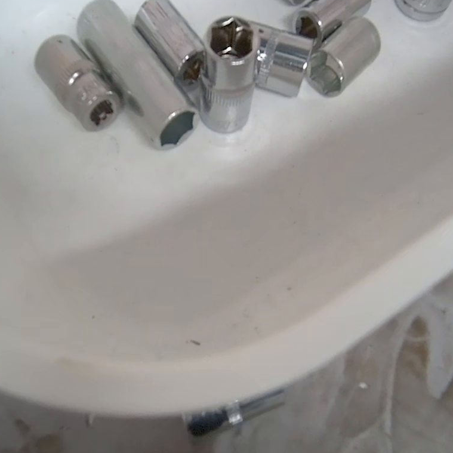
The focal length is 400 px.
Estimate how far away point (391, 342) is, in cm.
11.6
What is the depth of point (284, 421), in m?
0.109
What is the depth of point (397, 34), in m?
0.143
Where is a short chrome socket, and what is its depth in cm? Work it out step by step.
Location: (70, 73)
Edge pixels: (57, 98), (96, 66)
Size in pixels = √((96 - 57)² + (98 - 66)²) = 50 px
Physical size ≈ 1.5 cm
Depth = focal length × physical size / size in pixels = 400 × 1.5 / 50 = 12.0 cm
